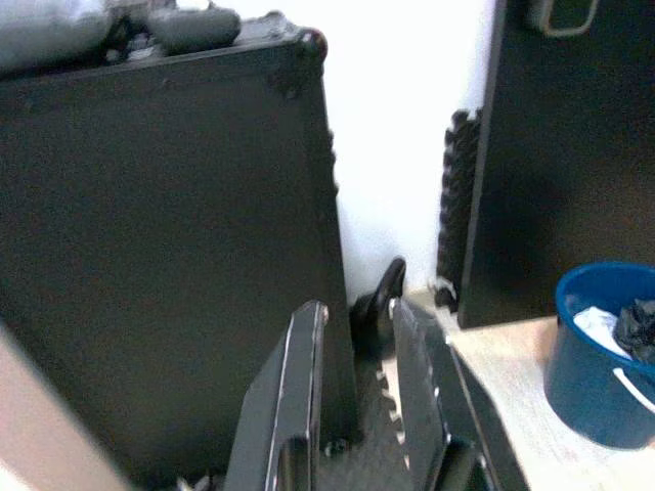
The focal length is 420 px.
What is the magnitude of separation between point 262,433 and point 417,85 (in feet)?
2.649

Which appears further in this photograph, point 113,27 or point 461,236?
point 461,236

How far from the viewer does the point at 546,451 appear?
2.623 feet

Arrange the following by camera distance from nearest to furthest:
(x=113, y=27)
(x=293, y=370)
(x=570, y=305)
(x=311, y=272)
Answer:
(x=293, y=370)
(x=113, y=27)
(x=311, y=272)
(x=570, y=305)

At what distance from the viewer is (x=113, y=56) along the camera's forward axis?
0.395 meters

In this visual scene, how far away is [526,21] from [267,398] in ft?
2.501

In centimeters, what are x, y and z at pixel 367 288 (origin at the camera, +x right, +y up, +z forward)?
(9.5, -10.8, 104.2)

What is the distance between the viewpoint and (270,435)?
0.227ft

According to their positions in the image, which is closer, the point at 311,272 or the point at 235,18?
the point at 235,18

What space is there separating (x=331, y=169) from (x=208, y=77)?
0.509 ft

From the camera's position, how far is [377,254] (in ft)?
3.281

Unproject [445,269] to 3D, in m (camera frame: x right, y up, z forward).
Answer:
(0.280, -0.058, 1.015)

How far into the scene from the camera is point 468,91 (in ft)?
2.637

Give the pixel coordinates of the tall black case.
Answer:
(163,224)

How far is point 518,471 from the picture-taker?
81 millimetres

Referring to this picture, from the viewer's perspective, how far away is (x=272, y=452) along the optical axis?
6.5 cm

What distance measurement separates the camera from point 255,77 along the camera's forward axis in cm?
39.6

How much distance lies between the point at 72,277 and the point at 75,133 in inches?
6.98
